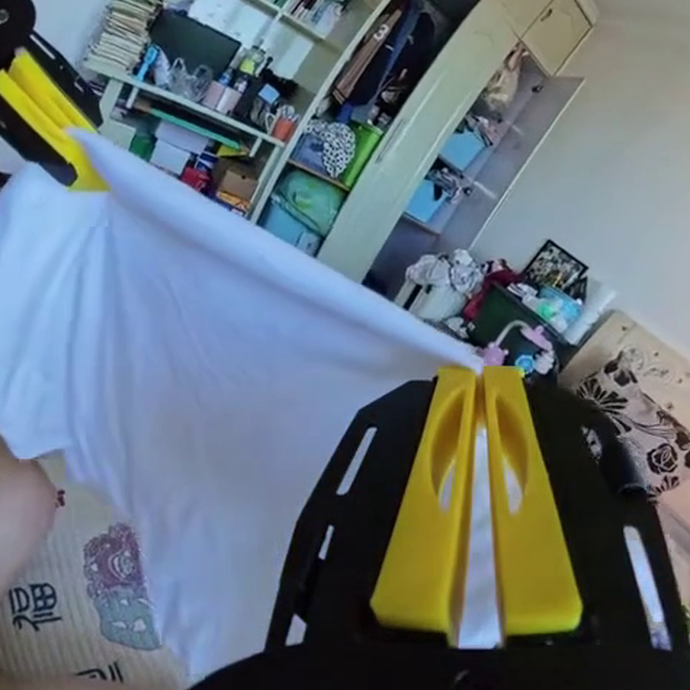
### From the camera, how far is pixel <230, 45>? Measure in m. Reply in plain English.
It's roughly 1.98 m from the lens.

### Looking at this photo, what's the depth of pixel <442, 170>? Measure in m. Reply in plain English.
Somewhere near 2.61 m.

### What distance separates pixel <417, 173> from the camera? Measure in m. Reply in plain English.
Close to 2.43 m.

### Given 3 m, is pixel <544, 157> nearer the camera than that? True or false?
True.

### need distance pixel <417, 173> to pixel <230, 45>
Measure in m. Reply in plain English.
They're about 1.36 m apart.

